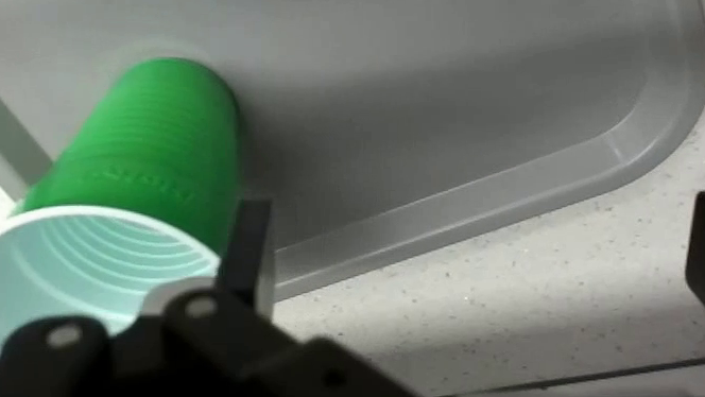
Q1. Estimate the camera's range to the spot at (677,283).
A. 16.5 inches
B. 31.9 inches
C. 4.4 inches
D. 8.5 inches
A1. A

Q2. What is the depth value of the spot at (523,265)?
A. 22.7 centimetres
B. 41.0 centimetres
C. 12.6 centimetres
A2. B

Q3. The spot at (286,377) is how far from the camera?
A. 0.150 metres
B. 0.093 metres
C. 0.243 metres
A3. B

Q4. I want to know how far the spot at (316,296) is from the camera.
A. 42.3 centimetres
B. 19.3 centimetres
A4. A

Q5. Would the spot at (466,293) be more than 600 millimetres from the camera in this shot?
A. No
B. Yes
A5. A

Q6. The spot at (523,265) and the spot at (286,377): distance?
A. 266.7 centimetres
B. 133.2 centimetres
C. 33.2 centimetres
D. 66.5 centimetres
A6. C

